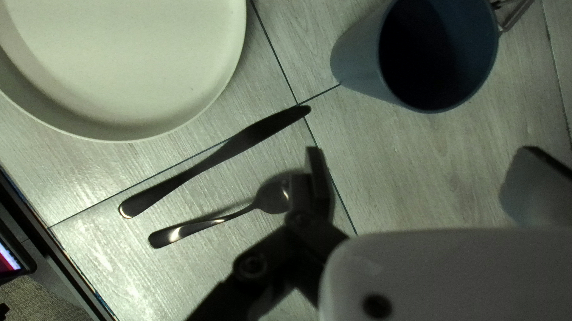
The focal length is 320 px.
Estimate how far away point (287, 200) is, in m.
0.38
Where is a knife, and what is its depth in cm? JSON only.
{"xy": [278, 120], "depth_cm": 36.2}
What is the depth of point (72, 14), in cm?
30.7
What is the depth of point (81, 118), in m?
0.33
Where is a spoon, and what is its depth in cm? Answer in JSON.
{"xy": [271, 202], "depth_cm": 37.7}
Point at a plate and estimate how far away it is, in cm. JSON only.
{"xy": [118, 67], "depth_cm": 32.4}
